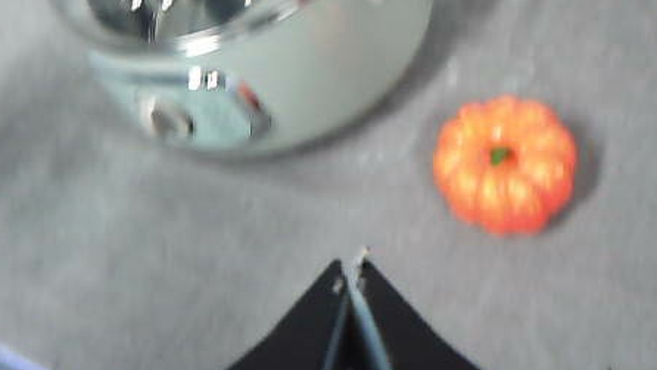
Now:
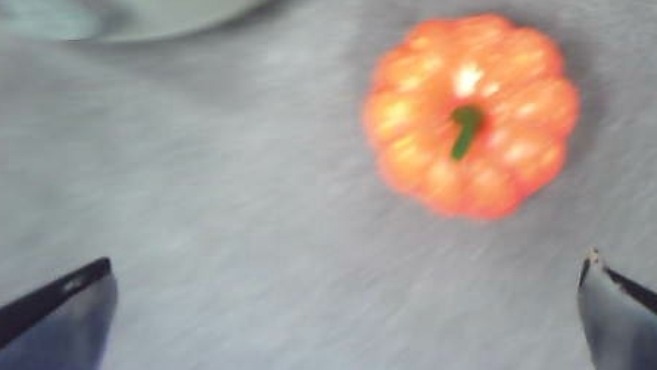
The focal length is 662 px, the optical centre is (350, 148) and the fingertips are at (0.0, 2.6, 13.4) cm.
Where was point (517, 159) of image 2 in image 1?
[539, 179]
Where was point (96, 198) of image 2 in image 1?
[244, 265]
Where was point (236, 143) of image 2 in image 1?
[341, 215]
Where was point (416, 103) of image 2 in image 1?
[465, 150]
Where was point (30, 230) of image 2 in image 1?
[195, 295]
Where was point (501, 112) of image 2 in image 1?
[522, 148]
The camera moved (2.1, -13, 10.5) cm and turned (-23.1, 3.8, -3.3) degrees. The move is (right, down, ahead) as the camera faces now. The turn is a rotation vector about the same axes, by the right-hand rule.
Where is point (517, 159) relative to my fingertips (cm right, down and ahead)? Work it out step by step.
Same point in image 1: (539, 179)
Lens distortion: small
Corrected for the turn = (539, 179) rotated by (23.1, -3.8, 3.3) degrees = (508, -86)
Parallax in y = -86 - 159 = -245 px
Pixels from centre = -86 - 148 = -234 px
Depth = (focal length * move down - pixels from centre * move ahead) / parallax = (662 * (-13) - (-234) * 10.5) / (-245) = (-8606 - (-2457)) / (-245) = -6149 / (-245) = 25.1 cm
Right of the camera = (x - centre x) * depth / focal length = (517 - 350) * 25.1 / 662 = 6.3 cm
Down from the camera = (y - centre y) * depth / focal length = (159 - 148) * 25.1 / 662 = 0.4 cm
From the fingertips = (right, down, depth) - fingertips = (6.3, 0.4, 25.1) - (0.0, 2.6, 13.4) = (6.3, -2.2, 11.7) cm
Would closing now pinch that exact spot? no
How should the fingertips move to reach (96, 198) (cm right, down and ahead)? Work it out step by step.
Same point in image 1: (244, 265)
Lens distortion: small
Corrected for the turn = (244, 265) rotated by (23.1, -3.8, 3.3) degrees = (197, -14)
Parallax in y = -14 - 198 = -212 px
Pixels from centre = -14 - 148 = -162 px
Depth = (focal length * move down - pixels from centre * move ahead) / parallax = (662 * (-13) - (-162) * 10.5) / (-212) = (-8606 - (-1701)) / (-212) = -6905 / (-212) = 32.6 cm
Right of the camera = (x - centre x) * depth / focal length = (96 - 350) * 32.6 / 662 = -12.5 cm
Down from the camera = (y - centre y) * depth / focal length = (198 - 148) * 32.6 / 662 = 2.5 cm
From the fingertips = (right, down, depth) - fingertips = (-12.5, 2.5, 32.6) - (0.0, 2.6, 13.4) = (-12.5, -0.1, 19.2) cm
Would closing now pinch that exact spot? no
